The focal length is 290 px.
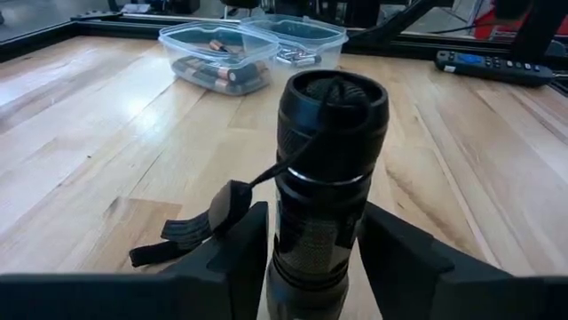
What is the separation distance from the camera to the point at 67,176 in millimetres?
206

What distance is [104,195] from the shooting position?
0.193 meters

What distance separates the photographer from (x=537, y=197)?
205mm

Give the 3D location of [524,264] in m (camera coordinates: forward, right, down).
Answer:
(0.161, 0.135, 0.057)

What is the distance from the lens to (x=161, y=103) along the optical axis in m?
0.303

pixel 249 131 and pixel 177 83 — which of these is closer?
pixel 249 131

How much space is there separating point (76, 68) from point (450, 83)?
49.2cm

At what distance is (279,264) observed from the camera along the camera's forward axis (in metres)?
0.096

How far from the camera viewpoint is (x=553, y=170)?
0.232 meters

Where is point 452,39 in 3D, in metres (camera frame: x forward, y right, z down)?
(0.472, 0.274, -0.203)

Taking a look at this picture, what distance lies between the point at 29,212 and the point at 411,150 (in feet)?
0.919

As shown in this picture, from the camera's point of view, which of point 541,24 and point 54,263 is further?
point 541,24

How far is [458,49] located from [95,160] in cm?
49.9

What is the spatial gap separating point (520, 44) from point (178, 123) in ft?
1.580

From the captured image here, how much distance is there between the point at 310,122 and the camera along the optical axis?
6.5 cm

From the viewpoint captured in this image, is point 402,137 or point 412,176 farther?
point 402,137

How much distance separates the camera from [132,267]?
0.494 ft

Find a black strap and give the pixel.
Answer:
[192, 228]
